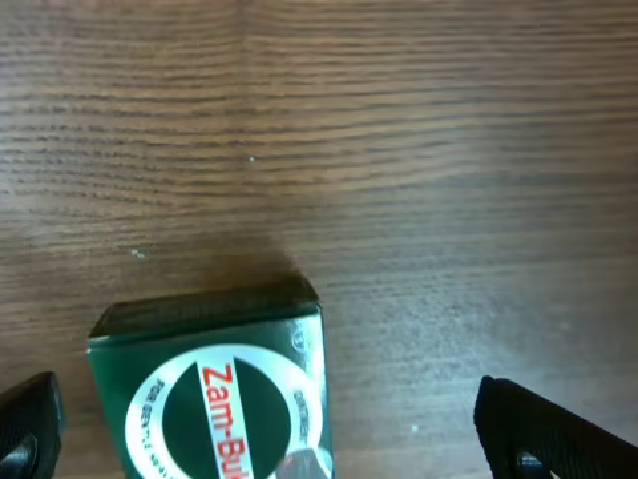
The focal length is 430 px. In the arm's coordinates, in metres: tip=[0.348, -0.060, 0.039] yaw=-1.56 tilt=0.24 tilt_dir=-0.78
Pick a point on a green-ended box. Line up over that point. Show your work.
Green-ended box: pixel (209, 361)
Going straight down, the gripper lands at: (265, 346)
Offset right in the picture ≈ -0.016 m
Offset up in the picture ≈ -0.003 m
Picture right, in the arm's axes = (cos(yaw), sin(yaw)) = (cos(-1.56), sin(-1.56)) = (0.011, -1.000)
Picture up, in the arm's axes = (-sin(yaw), cos(yaw)) = (1.000, 0.011)
Move = offset right × picture right + offset up × picture up = -0.016 × (0.011, -1.000) + (-0.003) × (1.000, 0.011) = (-0.003, 0.016) m
Goal = tip + move = (0.348, -0.060) + (-0.003, 0.016) = (0.345, -0.044) m
Distance to move = √((-0.003)² + 0.016²) = 0.016 m
Lined up before the move (within 0.02 m)? 0.016 < 0.02, so yes
